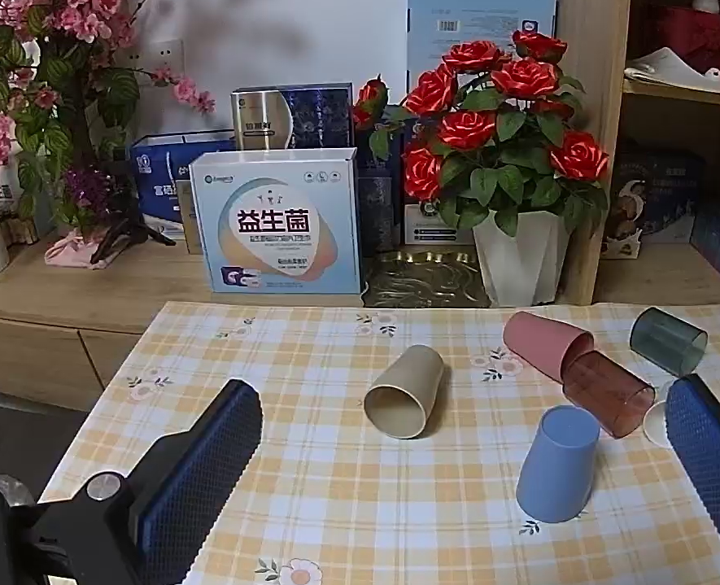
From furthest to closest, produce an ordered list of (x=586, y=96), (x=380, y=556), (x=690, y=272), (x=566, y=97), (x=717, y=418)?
(x=690, y=272) → (x=586, y=96) → (x=566, y=97) → (x=380, y=556) → (x=717, y=418)

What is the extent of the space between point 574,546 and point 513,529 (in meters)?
0.060

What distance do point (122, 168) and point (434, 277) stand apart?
707 mm

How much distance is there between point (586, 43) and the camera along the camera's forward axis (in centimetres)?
61.4

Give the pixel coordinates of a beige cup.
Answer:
(404, 391)

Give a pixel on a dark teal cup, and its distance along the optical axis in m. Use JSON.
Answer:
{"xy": [666, 340], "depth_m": 0.557}

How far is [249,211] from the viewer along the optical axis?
79.3 centimetres

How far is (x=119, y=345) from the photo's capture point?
830 mm

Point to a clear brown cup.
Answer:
(605, 396)

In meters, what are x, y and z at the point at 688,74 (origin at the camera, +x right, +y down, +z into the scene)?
(0.507, -0.340, 0.606)

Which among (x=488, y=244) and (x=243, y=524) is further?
(x=488, y=244)

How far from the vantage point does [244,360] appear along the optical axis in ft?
2.194

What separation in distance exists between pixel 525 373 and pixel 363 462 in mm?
242

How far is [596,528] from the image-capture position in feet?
1.309

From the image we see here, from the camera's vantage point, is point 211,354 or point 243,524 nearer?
point 243,524

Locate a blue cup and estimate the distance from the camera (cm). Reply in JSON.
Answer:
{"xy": [558, 464], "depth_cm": 38.2}

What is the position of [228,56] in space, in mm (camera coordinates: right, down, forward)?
(-295, -477, 942)

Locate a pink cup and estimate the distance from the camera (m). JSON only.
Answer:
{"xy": [544, 342], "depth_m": 0.576}

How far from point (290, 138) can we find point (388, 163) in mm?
187

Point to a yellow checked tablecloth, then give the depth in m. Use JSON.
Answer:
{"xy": [399, 574], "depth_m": 0.391}

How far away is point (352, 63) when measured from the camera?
0.923 meters

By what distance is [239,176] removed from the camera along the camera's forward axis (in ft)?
2.513

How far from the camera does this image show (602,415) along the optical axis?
1.610ft
